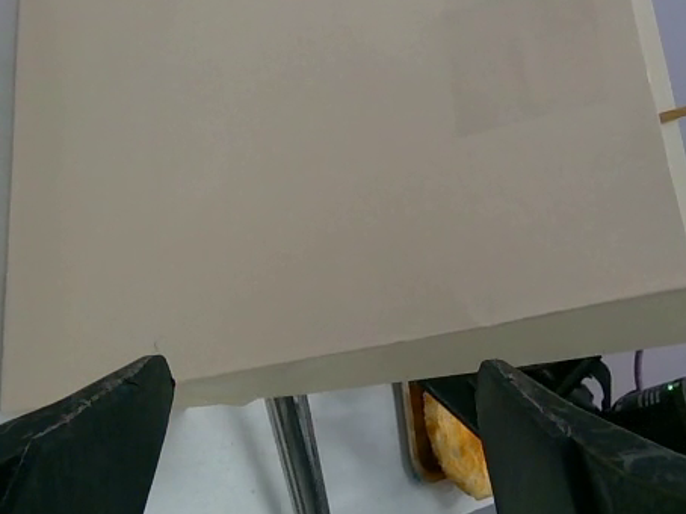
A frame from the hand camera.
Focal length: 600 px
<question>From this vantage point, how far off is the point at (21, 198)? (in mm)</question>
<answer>314 mm.</answer>
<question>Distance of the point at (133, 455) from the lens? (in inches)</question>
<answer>4.8 in.</answer>
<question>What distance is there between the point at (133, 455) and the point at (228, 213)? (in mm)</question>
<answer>111 mm.</answer>
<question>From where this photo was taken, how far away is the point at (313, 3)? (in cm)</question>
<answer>21.4 cm.</answer>
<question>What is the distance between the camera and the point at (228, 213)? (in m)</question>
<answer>0.217 m.</answer>
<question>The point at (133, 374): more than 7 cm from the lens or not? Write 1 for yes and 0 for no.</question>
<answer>1</answer>
